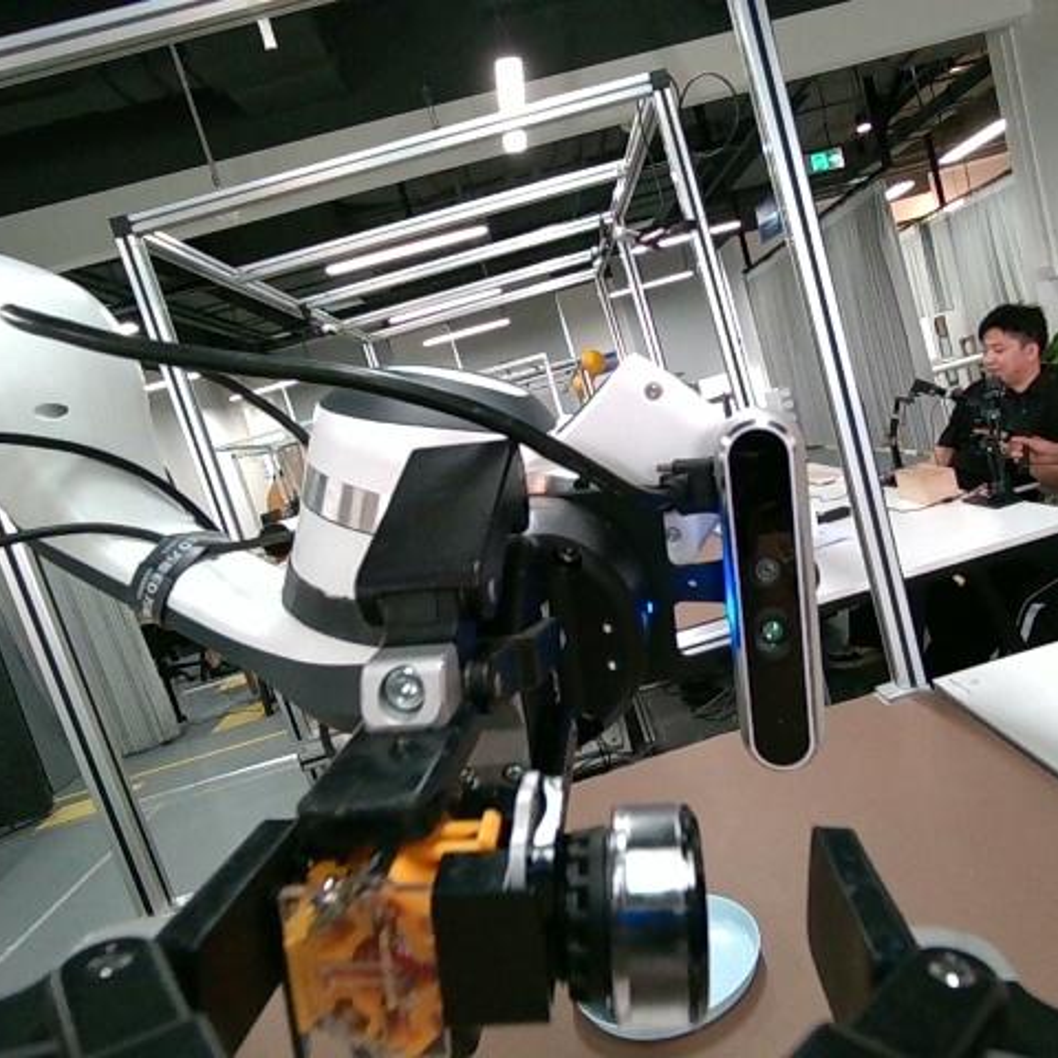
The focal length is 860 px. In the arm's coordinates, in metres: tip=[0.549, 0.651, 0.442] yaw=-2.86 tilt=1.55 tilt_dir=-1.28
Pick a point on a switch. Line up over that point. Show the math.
Switch: pixel (576, 913)
Where the gripper would land: (566, 843)
Offset right in the image ≈ 0.000 m
Offset up in the image ≈ -0.014 m
Image right, in the arm's axes = (cos(yaw), sin(yaw)) = (cos(-2.86), sin(-2.86)) = (-0.961, -0.278)
Image up, in the arm's axes = (-sin(yaw), cos(yaw)) = (0.278, -0.961)
Move = offset right · image right + offset up · image up = 0.000 · (-0.961, -0.278) + (-0.014) · (0.278, -0.961) = (-0.004, 0.013) m
Goal = tip + move = (0.549, 0.651) + (-0.004, 0.013) = (0.545, 0.664) m
Distance to move = √((-0.004)² + 0.013²) = 0.014 m
Lined up before the move (within 0.02 m)? 0.014 < 0.02, so yes
